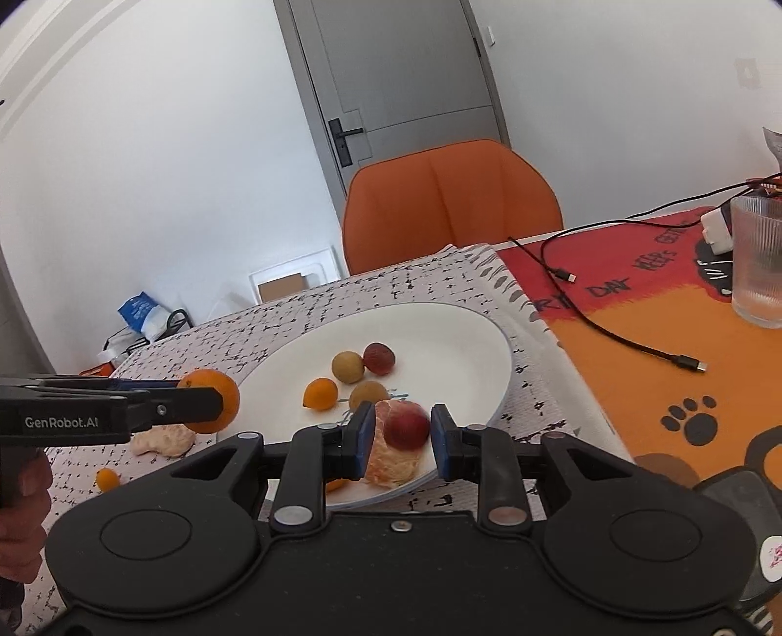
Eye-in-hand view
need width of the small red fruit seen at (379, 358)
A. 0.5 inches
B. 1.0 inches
B
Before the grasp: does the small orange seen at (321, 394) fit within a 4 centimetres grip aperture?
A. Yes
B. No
A
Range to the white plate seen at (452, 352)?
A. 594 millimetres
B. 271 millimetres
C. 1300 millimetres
B
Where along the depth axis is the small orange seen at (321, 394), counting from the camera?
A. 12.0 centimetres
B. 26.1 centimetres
B
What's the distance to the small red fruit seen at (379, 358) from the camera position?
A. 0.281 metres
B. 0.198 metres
A
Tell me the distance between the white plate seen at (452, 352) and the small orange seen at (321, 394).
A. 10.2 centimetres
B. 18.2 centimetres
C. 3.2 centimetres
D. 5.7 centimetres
A
